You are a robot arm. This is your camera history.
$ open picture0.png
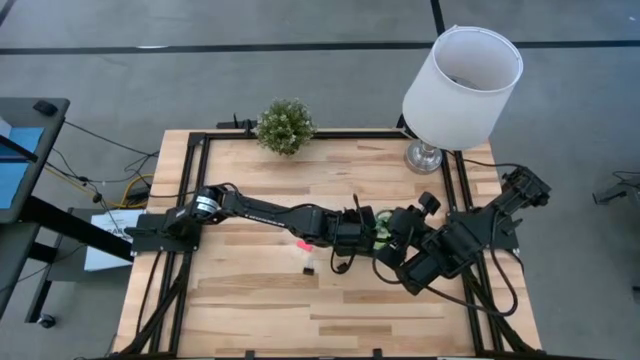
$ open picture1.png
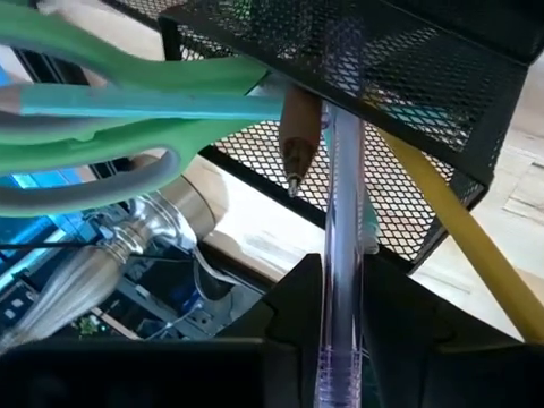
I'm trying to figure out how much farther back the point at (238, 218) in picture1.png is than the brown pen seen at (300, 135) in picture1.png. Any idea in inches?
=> 12.2
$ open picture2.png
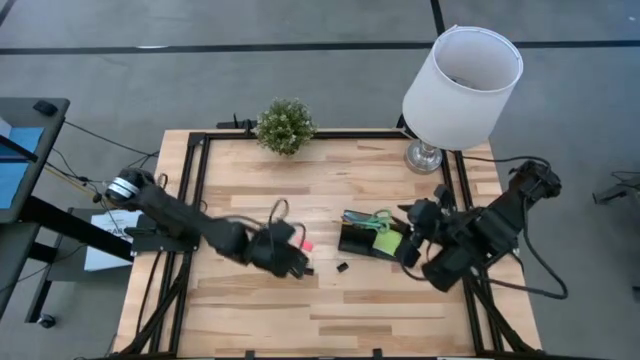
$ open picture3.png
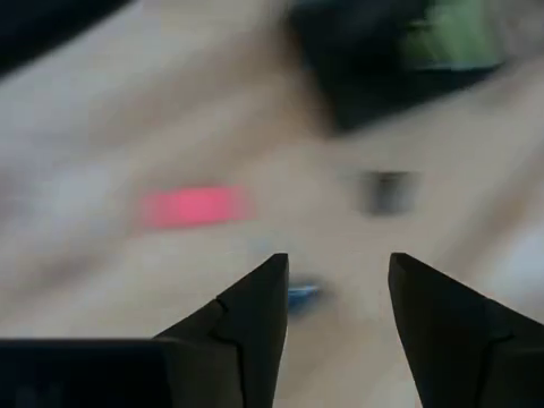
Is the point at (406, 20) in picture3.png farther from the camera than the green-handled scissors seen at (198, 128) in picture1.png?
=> Yes.
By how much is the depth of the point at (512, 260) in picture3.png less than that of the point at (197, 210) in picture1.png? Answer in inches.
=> 5.5
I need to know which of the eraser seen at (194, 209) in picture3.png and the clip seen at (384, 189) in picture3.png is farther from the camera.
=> clip
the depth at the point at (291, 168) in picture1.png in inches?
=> 4.0
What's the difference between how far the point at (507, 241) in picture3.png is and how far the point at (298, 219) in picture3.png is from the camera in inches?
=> 1.9
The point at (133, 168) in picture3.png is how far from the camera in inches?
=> 8.8
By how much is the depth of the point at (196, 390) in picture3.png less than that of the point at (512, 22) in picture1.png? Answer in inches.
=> 3.6
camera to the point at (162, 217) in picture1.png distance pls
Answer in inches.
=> 17.0
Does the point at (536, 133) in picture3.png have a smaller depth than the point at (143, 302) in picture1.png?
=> Yes.
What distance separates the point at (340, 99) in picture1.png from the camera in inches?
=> 4.1
